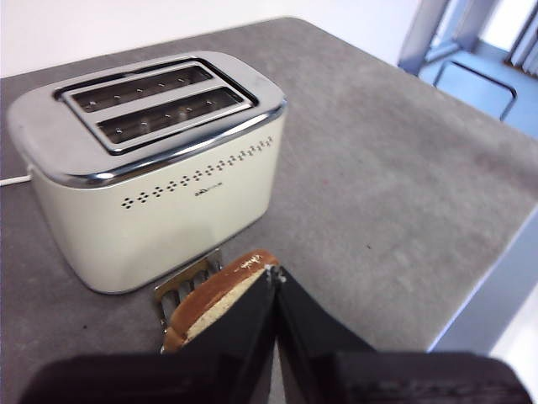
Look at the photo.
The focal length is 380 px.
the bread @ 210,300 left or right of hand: Left.
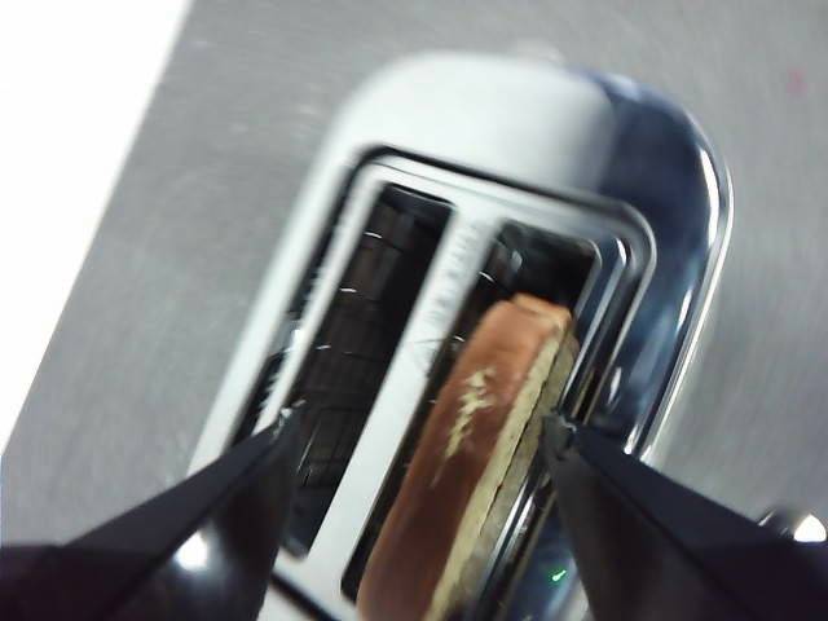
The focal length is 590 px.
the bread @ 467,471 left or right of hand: Right.
